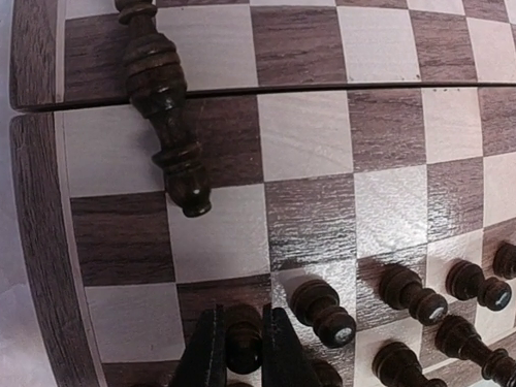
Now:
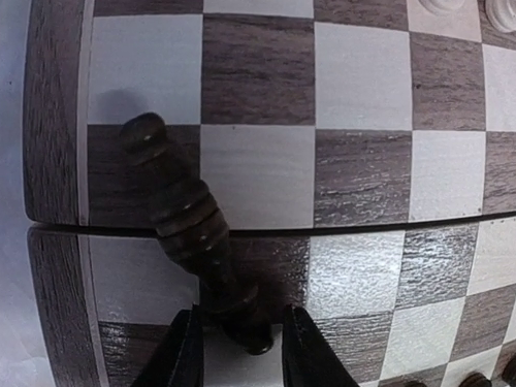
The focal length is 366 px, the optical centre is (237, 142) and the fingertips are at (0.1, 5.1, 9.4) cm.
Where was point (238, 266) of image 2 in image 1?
[193, 124]
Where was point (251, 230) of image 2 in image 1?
[202, 90]
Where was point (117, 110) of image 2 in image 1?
[88, 6]
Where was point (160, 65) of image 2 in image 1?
out of view
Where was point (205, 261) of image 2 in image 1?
[160, 97]
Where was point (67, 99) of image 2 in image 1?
[49, 3]
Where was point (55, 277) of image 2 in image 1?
[32, 156]
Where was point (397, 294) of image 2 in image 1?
[353, 156]
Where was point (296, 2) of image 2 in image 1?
out of view
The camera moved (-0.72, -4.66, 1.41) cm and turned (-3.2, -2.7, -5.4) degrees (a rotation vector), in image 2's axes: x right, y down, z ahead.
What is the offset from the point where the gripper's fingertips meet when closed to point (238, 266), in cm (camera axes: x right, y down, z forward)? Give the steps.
Same point in image 1: (193, 124)
Lens distortion: small
Without the rotation = (193, 124) rotated by (3.2, 2.7, 5.4) degrees = (213, 100)
Disparity in y = 100 - 266 = -166 px
Pixels from centre = 100 - 142 = -42 px
Depth = (focal length * move down - pixels from centre * move ahead) / disparity = (366 * (-4.66) - (-42) * 1.41) / (-166) = (-1705.56 - (-59.22)) / (-166) = -1646.34 / (-166) = 9.9 cm
Right of the camera = (x - centre x) * depth / focal length = (238 - 237) * 9.9 / 366 = 0.0 cm
Down from the camera = (y - centre y) * depth / focal length = (266 - 142) * 9.9 / 366 = 3.4 cm
From the fingertips = (right, down, depth) - fingertips = (0.0, 3.4, 9.9) - (0.1, 5.1, 9.4) = (-0.1, -1.7, 0.5) cm
Is that point where the fingertips would close? maybe
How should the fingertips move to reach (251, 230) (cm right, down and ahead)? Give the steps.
Same point in image 1: (202, 90)
Lens distortion: small
Without the rotation = (202, 90) rotated by (3.2, 2.7, 5.4) degrees = (225, 67)
Disparity in y = 67 - 230 = -163 px
Pixels from centre = 67 - 142 = -75 px
Depth = (focal length * move down - pixels from centre * move ahead) / disparity = (366 * (-4.66) - (-75) * 1.41) / (-163) = (-1705.56 - (-105.75)) / (-163) = -1599.81 / (-163) = 9.8 cm
Right of the camera = (x - centre x) * depth / focal length = (251 - 237) * 9.8 / 366 = 0.4 cm
Down from the camera = (y - centre y) * depth / focal length = (230 - 142) * 9.8 / 366 = 2.4 cm
From the fingertips = (right, down, depth) - fingertips = (0.4, 2.4, 9.8) - (0.1, 5.1, 9.4) = (0.3, -2.7, 0.4) cm
Is that point where the fingertips would close? no
